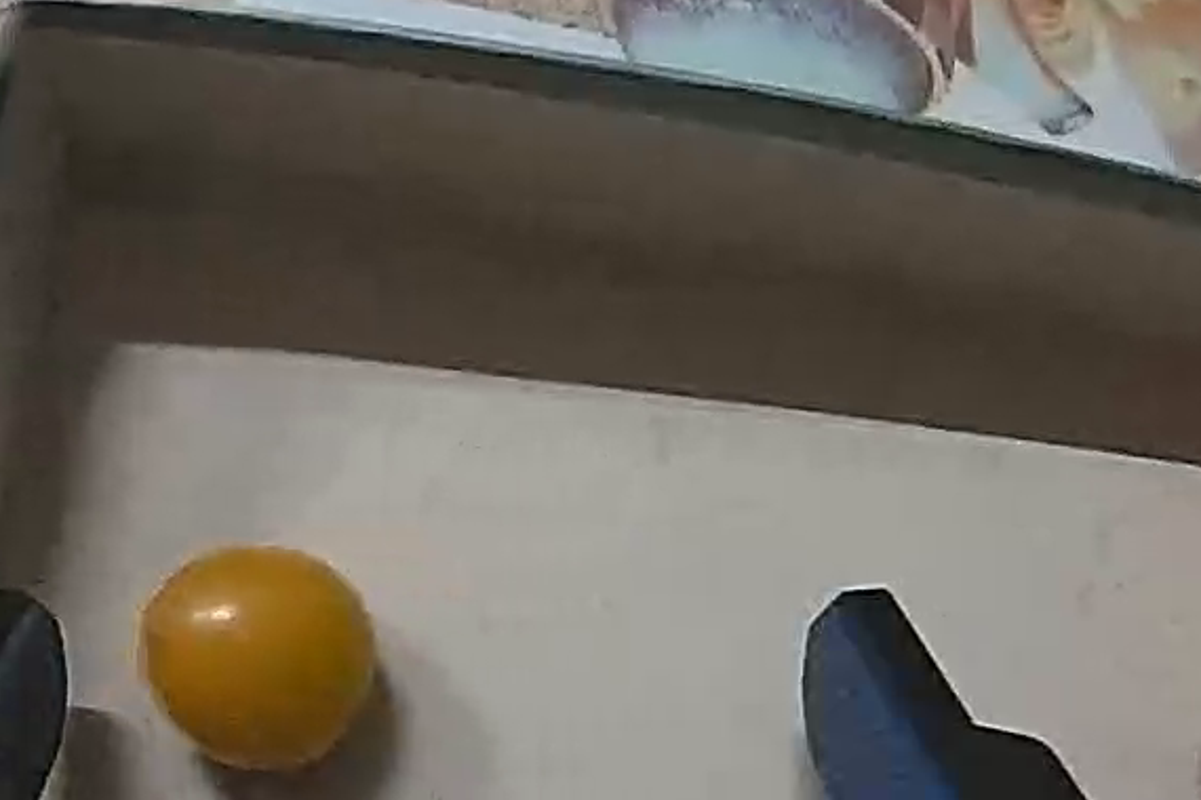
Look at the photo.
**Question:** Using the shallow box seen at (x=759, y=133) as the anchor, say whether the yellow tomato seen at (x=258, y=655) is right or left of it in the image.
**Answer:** left

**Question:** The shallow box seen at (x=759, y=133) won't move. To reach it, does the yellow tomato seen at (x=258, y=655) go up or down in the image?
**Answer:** up

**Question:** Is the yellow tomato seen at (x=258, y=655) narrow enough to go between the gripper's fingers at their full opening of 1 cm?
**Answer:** nope

